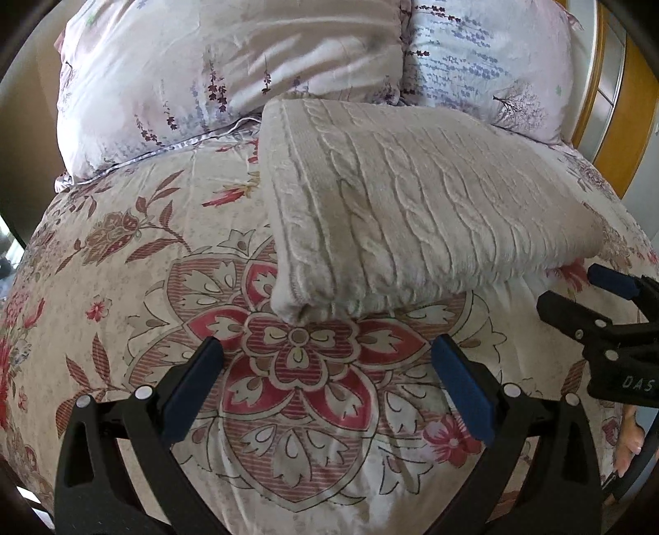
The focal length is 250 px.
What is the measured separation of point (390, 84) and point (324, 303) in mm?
304

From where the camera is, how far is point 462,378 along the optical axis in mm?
78

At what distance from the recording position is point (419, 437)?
8.5cm

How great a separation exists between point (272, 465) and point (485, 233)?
14.1cm

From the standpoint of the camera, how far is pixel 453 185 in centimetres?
11.7

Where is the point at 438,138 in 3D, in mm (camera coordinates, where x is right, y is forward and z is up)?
(73, 139, 85)

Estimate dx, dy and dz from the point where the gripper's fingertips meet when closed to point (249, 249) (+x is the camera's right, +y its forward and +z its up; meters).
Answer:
(-0.048, 0.019, 0.047)

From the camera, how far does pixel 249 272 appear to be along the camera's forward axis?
13.9 centimetres

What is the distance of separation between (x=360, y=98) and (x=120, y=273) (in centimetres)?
30.4

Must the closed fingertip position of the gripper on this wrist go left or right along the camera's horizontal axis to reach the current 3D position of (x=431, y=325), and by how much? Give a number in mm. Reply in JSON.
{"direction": "right", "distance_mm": 53}

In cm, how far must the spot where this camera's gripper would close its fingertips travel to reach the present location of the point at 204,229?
11.1

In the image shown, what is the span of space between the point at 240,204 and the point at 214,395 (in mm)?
133

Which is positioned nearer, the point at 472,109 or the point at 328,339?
the point at 328,339

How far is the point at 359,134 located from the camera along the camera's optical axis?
12.6cm

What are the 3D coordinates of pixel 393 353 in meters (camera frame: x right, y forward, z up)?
(0.030, 0.110, -0.039)

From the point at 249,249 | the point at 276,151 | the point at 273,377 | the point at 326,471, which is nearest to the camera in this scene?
the point at 326,471

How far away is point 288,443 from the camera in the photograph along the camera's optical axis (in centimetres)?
8.6

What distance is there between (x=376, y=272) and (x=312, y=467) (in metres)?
0.086

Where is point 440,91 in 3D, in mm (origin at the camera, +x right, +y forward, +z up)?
(161, 269, 254)

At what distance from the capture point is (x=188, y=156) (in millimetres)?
235

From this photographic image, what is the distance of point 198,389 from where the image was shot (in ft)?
0.265

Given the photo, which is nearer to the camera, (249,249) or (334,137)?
(334,137)

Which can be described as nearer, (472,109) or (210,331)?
(210,331)

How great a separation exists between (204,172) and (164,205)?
53mm

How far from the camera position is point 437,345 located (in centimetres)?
10.1

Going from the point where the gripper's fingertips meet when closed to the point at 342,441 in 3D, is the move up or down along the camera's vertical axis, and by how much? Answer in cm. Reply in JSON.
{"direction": "down", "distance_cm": 3.7}

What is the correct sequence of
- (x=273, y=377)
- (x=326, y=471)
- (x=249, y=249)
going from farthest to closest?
(x=249, y=249) → (x=273, y=377) → (x=326, y=471)
